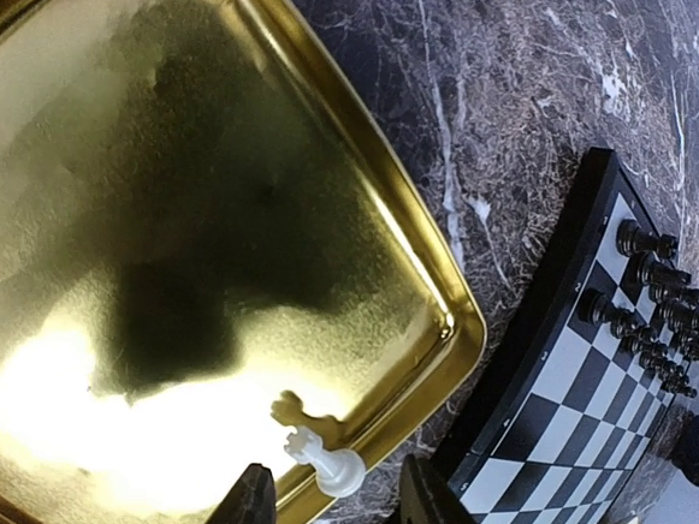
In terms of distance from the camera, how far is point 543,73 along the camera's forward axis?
0.143 m

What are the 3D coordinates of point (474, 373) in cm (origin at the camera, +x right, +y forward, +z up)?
(5.2, 16.2, -4.6)

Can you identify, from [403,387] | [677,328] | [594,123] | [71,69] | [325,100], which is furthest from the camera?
[677,328]

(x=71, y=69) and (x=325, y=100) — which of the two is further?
(x=325, y=100)

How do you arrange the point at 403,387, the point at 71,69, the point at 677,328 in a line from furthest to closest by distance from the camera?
1. the point at 677,328
2. the point at 403,387
3. the point at 71,69

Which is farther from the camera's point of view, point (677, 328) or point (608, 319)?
point (677, 328)

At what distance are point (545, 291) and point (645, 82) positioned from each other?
0.149m

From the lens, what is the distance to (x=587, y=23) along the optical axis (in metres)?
0.150

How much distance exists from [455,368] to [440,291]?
28 millimetres

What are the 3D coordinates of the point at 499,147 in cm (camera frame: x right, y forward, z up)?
(5.5, 14.0, 4.1)

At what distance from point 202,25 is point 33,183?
5.9 centimetres

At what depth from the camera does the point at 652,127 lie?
7.55 inches

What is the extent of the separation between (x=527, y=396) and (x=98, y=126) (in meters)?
0.178

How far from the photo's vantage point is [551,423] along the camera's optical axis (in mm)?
173

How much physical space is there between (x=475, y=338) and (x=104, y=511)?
0.143 meters

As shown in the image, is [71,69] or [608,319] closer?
[71,69]

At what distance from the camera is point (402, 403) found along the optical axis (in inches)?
5.50

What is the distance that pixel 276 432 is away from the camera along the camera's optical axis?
0.412ft

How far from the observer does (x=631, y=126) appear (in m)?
0.180

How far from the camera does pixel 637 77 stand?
6.94 inches

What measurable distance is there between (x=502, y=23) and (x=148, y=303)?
0.152 m

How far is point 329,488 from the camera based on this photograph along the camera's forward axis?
0.122 meters

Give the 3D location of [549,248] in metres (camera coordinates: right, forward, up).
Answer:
(0.085, 0.163, 0.006)
